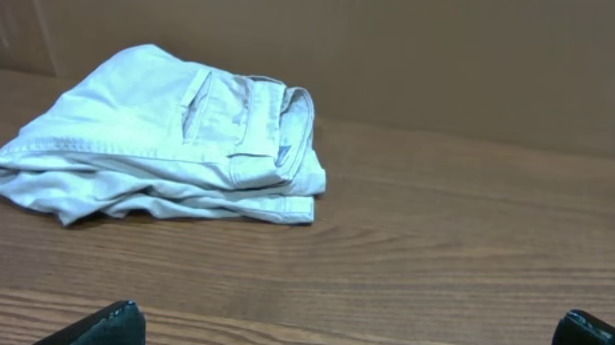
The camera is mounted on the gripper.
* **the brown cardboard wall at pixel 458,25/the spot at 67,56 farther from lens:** spot at 67,56
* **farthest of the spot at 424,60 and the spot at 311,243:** spot at 424,60
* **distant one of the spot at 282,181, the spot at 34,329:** spot at 282,181
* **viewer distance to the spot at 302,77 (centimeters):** 59.0
